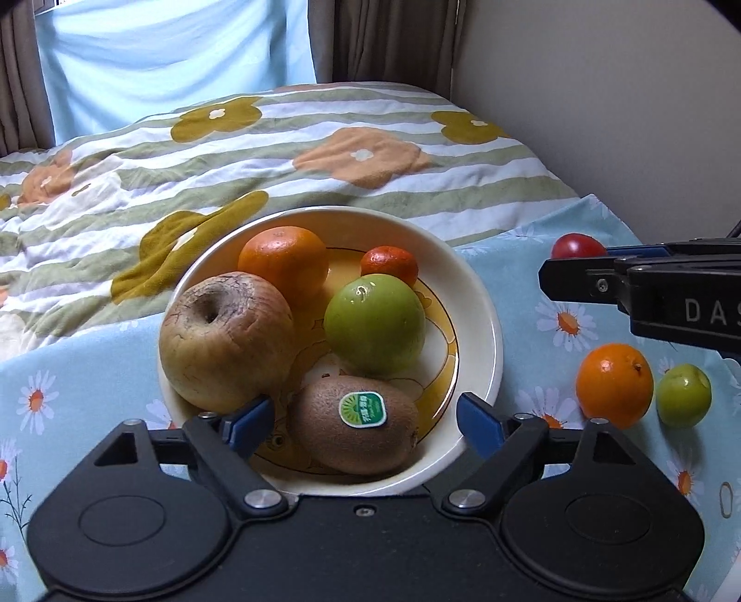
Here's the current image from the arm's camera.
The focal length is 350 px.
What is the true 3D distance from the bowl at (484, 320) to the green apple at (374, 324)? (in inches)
2.9 inches.
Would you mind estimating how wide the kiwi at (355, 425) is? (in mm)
63 millimeters.
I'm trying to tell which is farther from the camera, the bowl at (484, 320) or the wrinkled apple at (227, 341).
The bowl.
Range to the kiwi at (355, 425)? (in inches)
5.9 inches.
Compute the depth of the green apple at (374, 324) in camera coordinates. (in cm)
17.2 centimeters.
